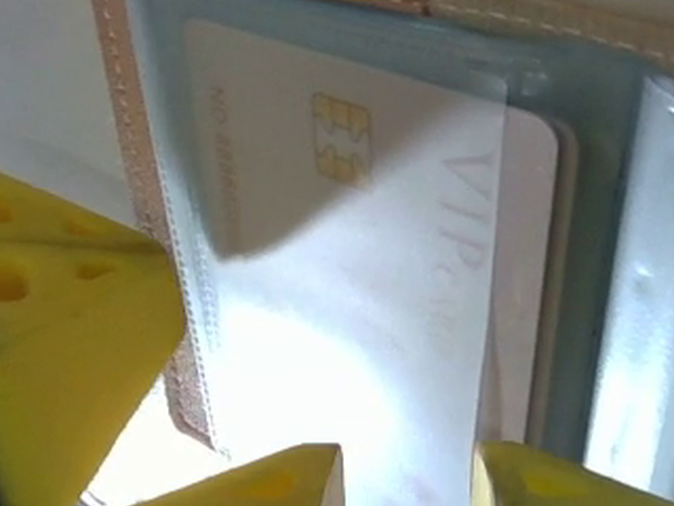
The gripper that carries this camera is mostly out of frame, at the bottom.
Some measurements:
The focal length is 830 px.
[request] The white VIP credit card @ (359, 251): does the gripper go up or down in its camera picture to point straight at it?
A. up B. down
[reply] A. up
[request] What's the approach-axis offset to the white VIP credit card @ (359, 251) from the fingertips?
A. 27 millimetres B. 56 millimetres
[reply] A. 27 millimetres
